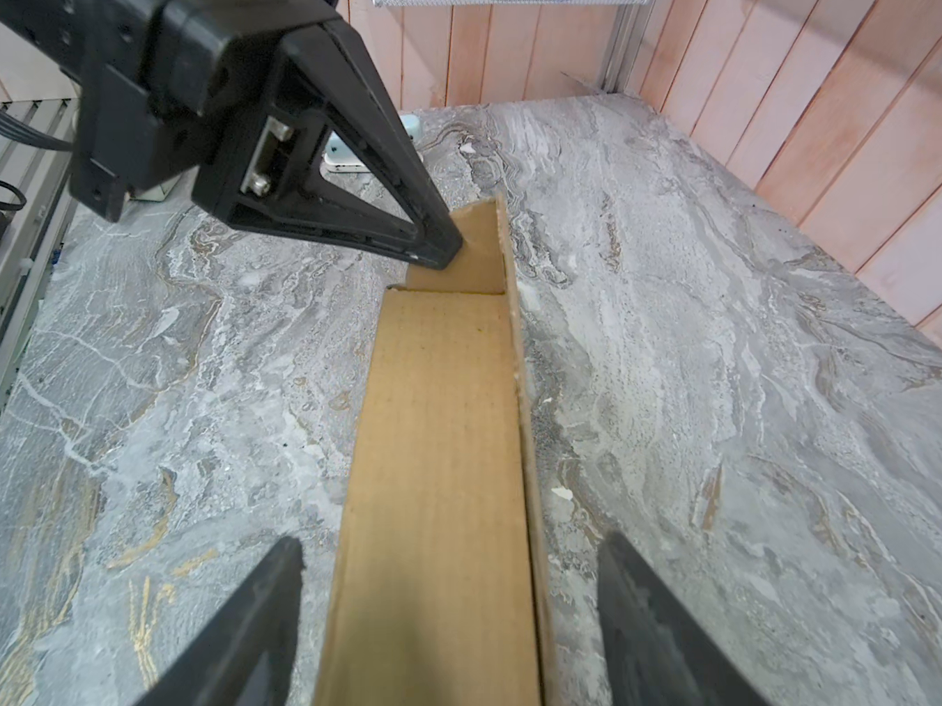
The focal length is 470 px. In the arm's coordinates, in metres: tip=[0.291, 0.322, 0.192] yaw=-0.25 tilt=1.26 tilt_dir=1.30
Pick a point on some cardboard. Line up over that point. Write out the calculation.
Cardboard: at (436, 645)
Going straight down, the gripper lands at: (447, 605)
Error right in the image ≈ -0.002 m
Error up in the image ≈ -0.008 m
Image right, in the arm's axes = (cos(yaw), sin(yaw)) = (cos(-0.25), sin(-0.25)) = (0.969, -0.247)
Image up, in the arm's axes = (-sin(yaw), cos(yaw)) = (0.247, 0.969)
Move = error right × image right + error up × image up = -0.002 × (0.969, -0.247) + (-0.008) × (0.247, 0.969) = (-0.004, -0.007) m
Goal = tip + move = (0.291, 0.322) + (-0.004, -0.007) = (0.287, 0.315) m
Distance to move = √((-0.004)² + (-0.007)²) = 0.008 m
Lined up before moving (within 0.02 m)? 0.008 < 0.02, so yes
